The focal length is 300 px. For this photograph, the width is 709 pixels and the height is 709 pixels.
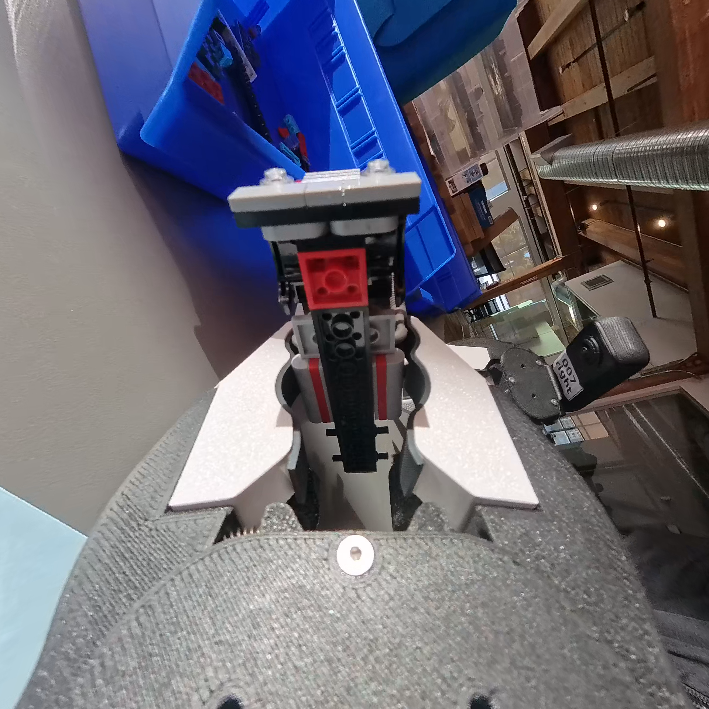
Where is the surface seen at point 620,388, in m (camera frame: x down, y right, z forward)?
(0.446, 3.467, 3.882)

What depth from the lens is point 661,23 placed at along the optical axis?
235.6 centimetres

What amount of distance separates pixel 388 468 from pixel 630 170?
4230 mm

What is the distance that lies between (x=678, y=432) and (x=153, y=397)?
527.9 centimetres

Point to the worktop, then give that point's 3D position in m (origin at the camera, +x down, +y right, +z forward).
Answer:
[76,268], at (-0.030, -0.096, 0.103)

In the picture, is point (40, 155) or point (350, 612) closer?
point (350, 612)

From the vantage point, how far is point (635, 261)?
15.401 feet

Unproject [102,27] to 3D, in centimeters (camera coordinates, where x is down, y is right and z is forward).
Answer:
(-14.0, -10.8, 12.7)

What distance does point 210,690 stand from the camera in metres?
0.038

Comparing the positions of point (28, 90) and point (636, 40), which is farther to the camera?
point (636, 40)

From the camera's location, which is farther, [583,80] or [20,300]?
[583,80]

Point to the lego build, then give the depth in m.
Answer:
(337, 307), 0.079 m

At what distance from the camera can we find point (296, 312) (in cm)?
9.3

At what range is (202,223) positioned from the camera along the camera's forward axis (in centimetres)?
16.2

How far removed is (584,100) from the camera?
4.415 meters

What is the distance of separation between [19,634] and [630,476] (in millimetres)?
5281

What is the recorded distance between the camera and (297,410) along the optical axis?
6.84 inches

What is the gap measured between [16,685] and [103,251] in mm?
122

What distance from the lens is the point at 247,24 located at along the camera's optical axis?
30.2 centimetres
